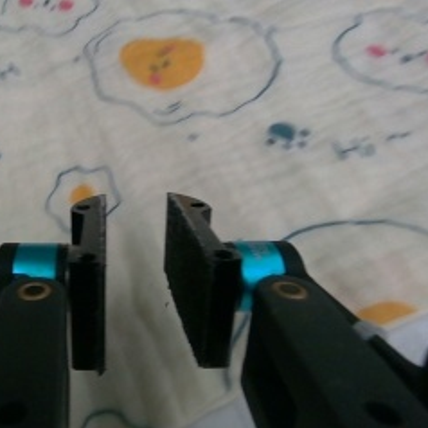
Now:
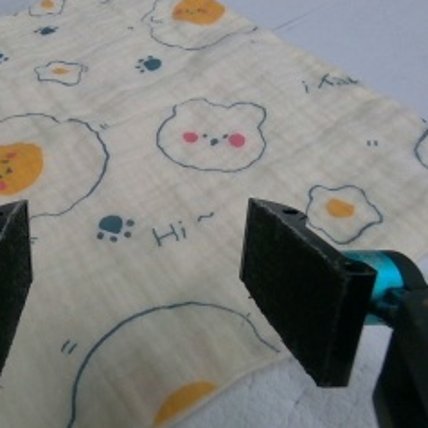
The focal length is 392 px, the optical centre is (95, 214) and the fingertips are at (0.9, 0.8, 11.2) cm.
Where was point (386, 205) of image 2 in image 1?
out of view
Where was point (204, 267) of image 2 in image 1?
[397, 187]
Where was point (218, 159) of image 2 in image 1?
[412, 77]
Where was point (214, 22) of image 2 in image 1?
out of view
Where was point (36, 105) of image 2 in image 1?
[191, 2]
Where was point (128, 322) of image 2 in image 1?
[306, 232]
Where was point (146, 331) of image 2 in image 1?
[329, 244]
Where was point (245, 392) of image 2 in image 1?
out of view
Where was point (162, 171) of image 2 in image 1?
[343, 83]
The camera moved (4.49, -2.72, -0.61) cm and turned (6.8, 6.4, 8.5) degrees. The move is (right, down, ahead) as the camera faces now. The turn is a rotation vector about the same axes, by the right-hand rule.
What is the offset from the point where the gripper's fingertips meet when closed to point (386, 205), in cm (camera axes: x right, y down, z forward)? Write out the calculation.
Same point in image 1: out of view, so can't triangulate
Depth ≈ 15.7 cm
Right of the camera ≈ 11.8 cm
Down from the camera ≈ -0.4 cm
Offset = (right, down, depth) - fingertips = (11.8, -0.4, 15.7) - (0.9, 0.8, 11.2) = (10.9, -1.2, 4.5) cm
Would closing now pinch that exact spot? no
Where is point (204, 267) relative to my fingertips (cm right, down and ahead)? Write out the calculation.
Same point in image 1: (397, 187)
Lens distortion: small
With the camera's turn undone = (397, 187) rotated by (-6.8, -6.4, -8.5) degrees = (328, 196)
Shift in x = 328 - 204 = 124 px
Pixels from centre = 328 - 95 = 233 px
Depth = (focal length * move right - pixels from centre * move ahead) / shift = (392 * 4.49 - 233 * (-0.61)) / 124 = (1760.08 - (-142.13)) / 124 = 1902.21 / 124 = 15.3 cm
Right of the camera = (x - centre x) * depth / focal length = (204 - 95) * 15.3 / 392 = 4.3 cm
Down from the camera = (y - centre y) * depth / focal length = (267 - 214) * 15.3 / 392 = 2.1 cm
Offset = (right, down, depth) - fingertips = (4.3, 2.1, 15.3) - (0.9, 0.8, 11.2) = (3.4, 1.3, 4.1) cm
Would closing now pinch that exact spot? no
